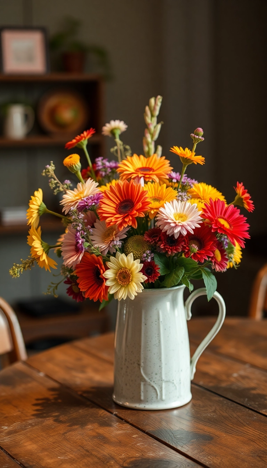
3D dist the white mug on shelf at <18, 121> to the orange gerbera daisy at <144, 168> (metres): 2.04
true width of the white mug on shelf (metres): 0.12
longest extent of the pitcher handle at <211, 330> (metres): 0.17
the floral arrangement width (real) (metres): 0.37
